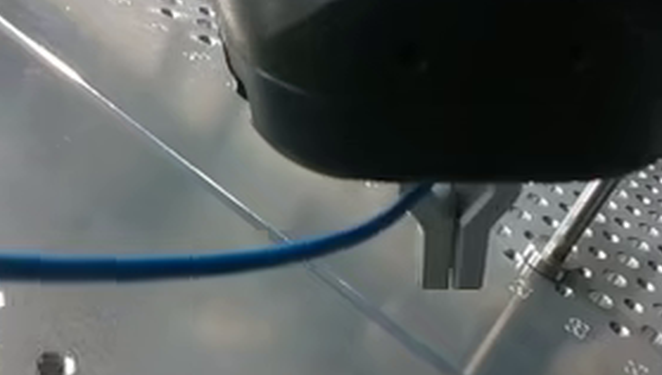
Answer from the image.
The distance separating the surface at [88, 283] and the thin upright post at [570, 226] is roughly 14.3cm.
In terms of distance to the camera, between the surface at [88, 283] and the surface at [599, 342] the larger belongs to the surface at [599, 342].
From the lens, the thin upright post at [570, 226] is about 22.2cm away.
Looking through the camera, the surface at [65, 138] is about 19.2cm away.
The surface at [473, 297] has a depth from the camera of 19.8cm.
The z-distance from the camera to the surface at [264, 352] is 15.2cm.
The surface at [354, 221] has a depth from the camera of 20.9cm.
